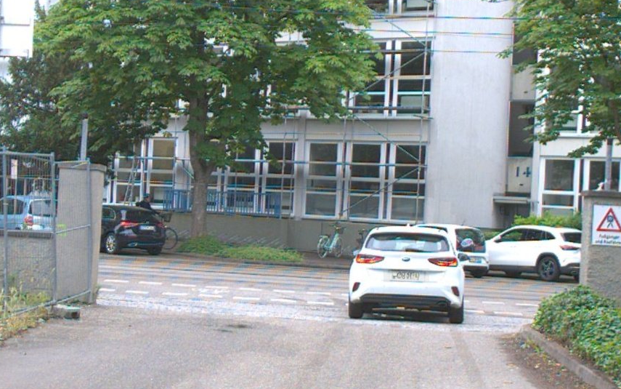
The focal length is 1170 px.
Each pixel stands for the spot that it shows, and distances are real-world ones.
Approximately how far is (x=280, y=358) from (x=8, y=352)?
9.13 ft

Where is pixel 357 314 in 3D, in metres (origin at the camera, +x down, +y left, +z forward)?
(1.82, -0.74, 18.79)

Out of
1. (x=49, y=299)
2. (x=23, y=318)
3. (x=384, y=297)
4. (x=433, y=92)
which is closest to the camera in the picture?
(x=23, y=318)

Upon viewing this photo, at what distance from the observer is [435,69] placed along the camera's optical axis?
145 ft

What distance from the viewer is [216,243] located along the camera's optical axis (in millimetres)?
37451

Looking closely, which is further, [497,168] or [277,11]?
[497,168]

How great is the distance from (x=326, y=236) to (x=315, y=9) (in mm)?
9190

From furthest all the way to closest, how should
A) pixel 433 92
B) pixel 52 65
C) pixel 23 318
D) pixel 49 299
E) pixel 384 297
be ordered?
pixel 433 92 > pixel 52 65 > pixel 384 297 > pixel 49 299 > pixel 23 318

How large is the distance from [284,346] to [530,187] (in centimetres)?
3831

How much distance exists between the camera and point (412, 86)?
52882mm

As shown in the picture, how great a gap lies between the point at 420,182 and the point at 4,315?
31.5 metres

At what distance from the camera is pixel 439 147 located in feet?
145

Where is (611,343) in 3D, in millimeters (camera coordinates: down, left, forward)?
(1422, -2992, 12025)

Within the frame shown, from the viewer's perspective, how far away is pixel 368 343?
45.5 ft

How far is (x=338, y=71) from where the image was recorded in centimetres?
3617

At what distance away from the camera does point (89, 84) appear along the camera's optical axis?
36919 mm

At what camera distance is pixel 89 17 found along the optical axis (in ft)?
111

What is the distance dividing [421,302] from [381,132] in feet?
88.2

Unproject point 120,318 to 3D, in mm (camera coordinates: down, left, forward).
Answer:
(1527, 2443, 14937)

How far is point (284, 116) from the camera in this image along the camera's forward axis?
4695 cm

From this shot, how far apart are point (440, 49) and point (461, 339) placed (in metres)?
30.3

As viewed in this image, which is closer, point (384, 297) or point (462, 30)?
point (384, 297)

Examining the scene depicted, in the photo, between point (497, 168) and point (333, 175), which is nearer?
point (333, 175)
